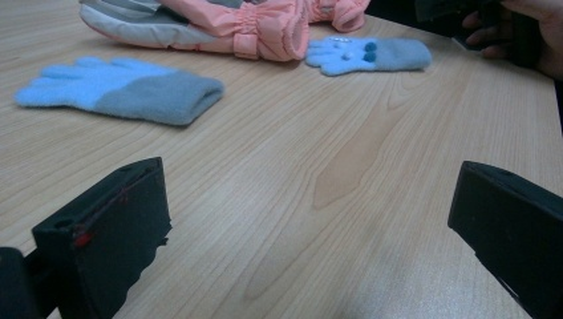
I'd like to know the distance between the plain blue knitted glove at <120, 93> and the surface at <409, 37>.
roughly 351 millimeters
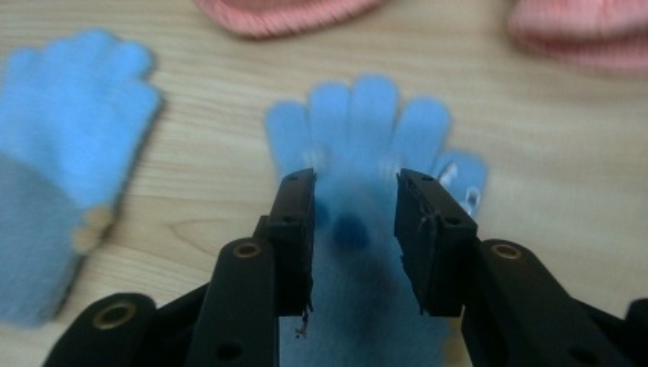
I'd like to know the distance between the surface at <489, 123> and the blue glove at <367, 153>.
roughly 61 millimeters
